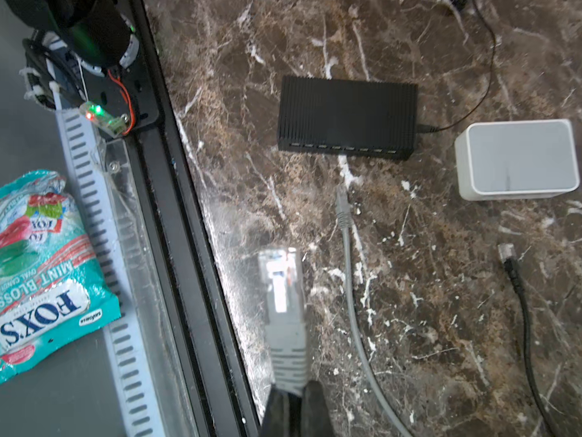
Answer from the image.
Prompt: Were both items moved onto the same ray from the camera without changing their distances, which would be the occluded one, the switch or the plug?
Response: the switch

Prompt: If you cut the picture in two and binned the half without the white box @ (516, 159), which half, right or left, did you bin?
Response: left

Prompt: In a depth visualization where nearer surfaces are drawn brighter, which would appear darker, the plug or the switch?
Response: the switch

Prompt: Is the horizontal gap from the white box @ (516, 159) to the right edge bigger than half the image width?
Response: no

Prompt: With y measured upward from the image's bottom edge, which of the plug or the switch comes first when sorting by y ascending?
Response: the plug

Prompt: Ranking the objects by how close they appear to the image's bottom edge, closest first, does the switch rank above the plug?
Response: no

